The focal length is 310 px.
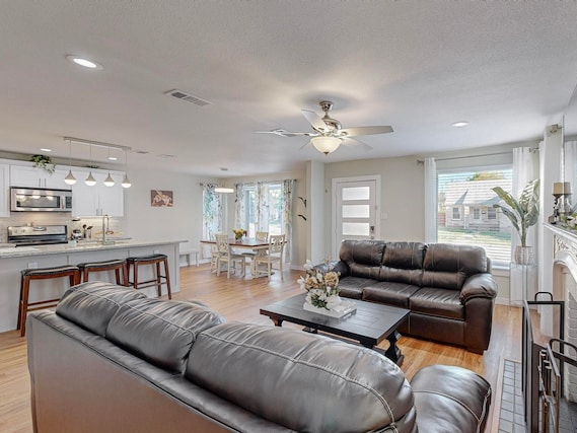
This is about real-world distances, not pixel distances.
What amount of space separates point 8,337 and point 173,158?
11.8 ft

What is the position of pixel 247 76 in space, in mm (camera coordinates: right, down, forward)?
(-316, -1091, 2434)

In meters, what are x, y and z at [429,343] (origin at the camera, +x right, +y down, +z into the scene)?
(1.52, 1.36, 3.33)

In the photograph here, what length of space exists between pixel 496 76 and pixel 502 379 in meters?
2.47

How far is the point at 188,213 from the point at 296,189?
120 inches

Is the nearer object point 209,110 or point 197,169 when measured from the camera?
point 209,110

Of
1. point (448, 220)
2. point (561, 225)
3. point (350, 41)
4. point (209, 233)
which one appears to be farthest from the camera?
point (209, 233)

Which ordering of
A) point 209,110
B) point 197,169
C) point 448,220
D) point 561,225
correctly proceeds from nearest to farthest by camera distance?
point 561,225
point 209,110
point 448,220
point 197,169

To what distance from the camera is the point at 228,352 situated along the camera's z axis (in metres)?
0.92

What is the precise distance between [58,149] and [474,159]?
6.79m

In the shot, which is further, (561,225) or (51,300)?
(51,300)

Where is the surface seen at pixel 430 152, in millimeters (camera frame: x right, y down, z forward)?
(2447, -1101, 5343)

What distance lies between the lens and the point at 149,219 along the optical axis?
7.56 m

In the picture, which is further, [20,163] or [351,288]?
[20,163]

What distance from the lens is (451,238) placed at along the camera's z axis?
5.30 m

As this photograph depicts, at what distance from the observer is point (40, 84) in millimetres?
2576

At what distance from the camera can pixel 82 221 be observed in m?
6.43

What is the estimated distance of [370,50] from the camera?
2.04m

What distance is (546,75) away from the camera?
7.86 feet

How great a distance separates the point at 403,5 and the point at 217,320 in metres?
1.76

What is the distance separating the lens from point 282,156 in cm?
574

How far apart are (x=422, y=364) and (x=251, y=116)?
9.82 feet

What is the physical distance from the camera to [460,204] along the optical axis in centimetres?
517
